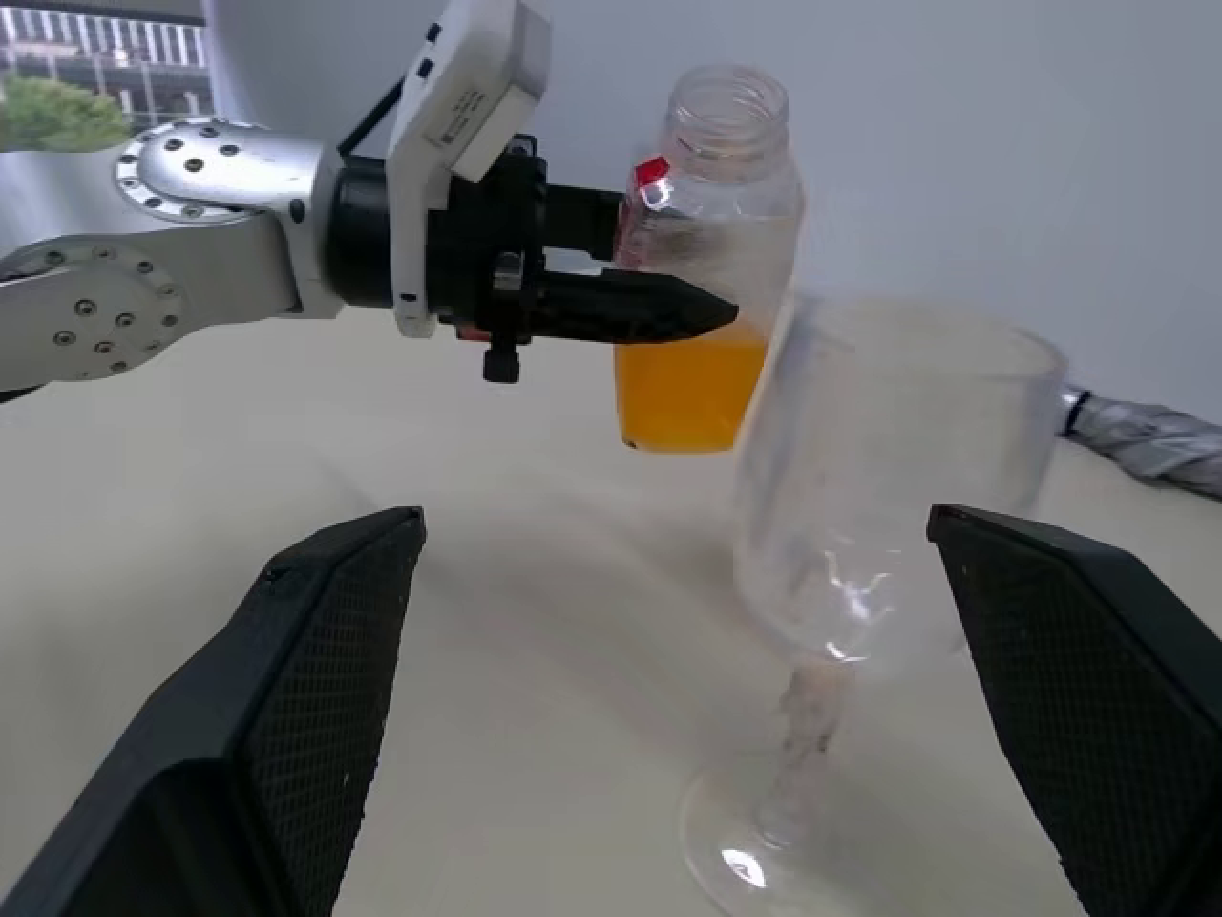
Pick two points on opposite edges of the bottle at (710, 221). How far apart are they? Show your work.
Actual size ≈ 14.9 cm
Endpoints: (666, 451), (740, 67)
Size in the image = √((740 - 666)² + (451 - 67)²) = 391 px
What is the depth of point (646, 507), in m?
0.432
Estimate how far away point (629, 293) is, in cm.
26.2
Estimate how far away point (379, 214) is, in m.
0.260
